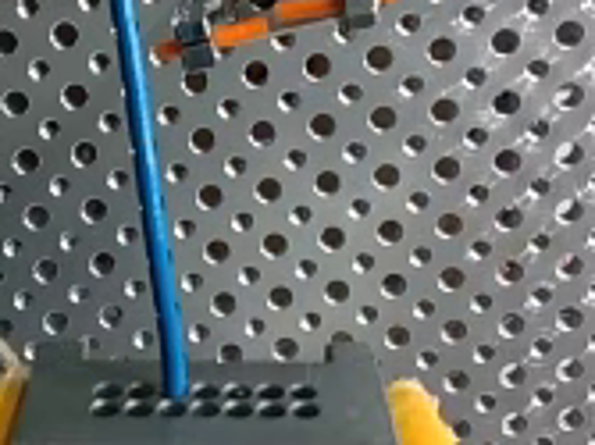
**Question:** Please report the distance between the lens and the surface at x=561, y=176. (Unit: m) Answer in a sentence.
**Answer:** From the lens, the surface at x=561, y=176 is about 0.367 meters away.

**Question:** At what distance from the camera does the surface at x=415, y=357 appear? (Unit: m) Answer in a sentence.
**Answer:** The surface at x=415, y=357 lies at roughly 0.385 meters from the camera.

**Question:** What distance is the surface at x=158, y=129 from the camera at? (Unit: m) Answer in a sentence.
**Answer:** The camera is separated from the surface at x=158, y=129 by 0.351 meters.

